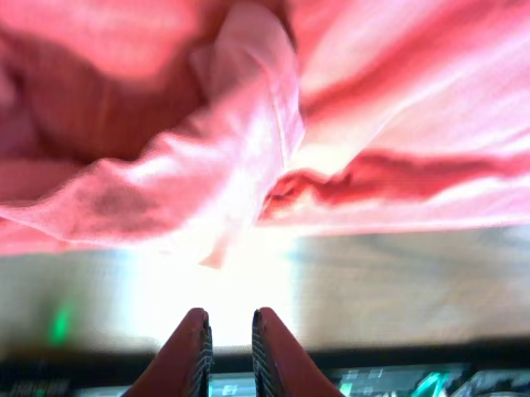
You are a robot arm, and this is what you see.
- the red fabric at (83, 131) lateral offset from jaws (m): 0.071 left
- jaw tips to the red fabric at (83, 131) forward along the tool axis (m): 0.097
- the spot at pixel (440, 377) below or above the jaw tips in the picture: below
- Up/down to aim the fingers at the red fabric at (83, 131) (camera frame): up
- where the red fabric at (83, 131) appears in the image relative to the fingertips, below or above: above
